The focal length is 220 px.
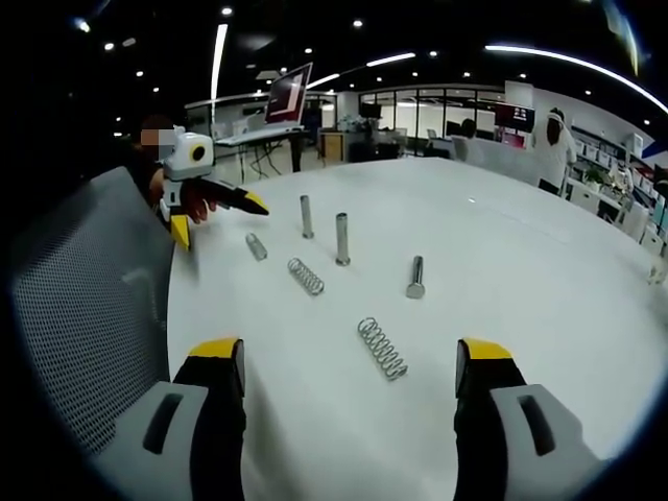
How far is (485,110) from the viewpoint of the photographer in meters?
3.52

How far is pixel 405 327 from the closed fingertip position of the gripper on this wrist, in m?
0.07

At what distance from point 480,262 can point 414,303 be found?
12.4 cm

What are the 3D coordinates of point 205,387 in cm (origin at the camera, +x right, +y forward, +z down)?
(-5.4, 6.2, 5.6)

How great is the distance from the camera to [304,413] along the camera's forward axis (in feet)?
0.36

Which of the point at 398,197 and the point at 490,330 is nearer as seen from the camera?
the point at 490,330

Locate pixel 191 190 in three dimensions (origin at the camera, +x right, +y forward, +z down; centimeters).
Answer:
(-24.3, 28.9, -9.2)

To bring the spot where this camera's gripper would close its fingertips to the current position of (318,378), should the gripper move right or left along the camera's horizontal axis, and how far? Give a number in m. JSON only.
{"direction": "left", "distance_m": 0.020}

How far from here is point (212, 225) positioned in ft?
1.21

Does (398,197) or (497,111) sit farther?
(497,111)

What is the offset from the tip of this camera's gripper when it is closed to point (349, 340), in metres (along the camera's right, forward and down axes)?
(0.002, 0.036, 0.011)

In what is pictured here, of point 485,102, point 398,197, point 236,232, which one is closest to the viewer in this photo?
point 236,232

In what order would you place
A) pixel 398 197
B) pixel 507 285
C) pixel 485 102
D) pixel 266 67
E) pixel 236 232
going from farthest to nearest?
pixel 266 67 → pixel 485 102 → pixel 398 197 → pixel 236 232 → pixel 507 285

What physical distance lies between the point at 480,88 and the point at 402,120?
245.1 centimetres

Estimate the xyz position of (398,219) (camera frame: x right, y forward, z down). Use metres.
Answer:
(0.094, 0.359, -0.047)

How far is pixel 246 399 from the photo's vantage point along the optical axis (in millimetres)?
114

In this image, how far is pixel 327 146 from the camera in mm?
4979

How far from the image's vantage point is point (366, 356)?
0.15 meters

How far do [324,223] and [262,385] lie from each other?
26.4cm

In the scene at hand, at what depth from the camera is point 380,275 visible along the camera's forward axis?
23.3 centimetres

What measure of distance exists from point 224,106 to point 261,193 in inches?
250.06

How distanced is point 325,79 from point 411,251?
6.42 meters

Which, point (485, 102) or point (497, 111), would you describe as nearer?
point (497, 111)

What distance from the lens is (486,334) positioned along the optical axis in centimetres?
15.0

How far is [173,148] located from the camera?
0.23 meters

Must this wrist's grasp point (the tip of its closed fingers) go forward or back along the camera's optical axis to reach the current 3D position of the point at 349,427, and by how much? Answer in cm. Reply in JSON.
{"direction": "back", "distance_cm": 2.5}

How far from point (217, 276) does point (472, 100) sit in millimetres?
5913
